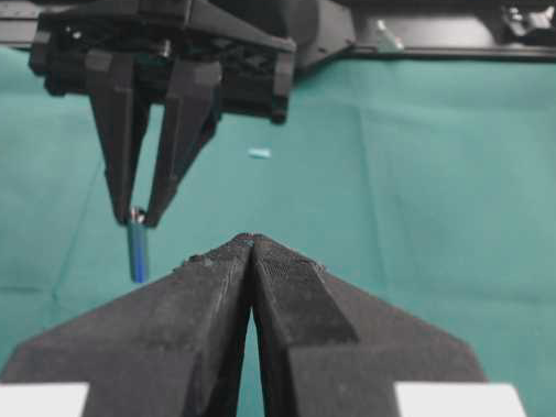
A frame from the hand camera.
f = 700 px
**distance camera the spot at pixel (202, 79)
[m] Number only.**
0.332

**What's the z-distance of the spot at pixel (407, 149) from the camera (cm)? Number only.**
65.7

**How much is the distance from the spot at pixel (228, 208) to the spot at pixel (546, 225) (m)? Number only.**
0.258

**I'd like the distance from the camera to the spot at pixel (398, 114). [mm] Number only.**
706

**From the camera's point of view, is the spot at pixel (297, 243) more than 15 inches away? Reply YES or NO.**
YES

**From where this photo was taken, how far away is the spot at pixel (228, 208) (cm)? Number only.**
57.5

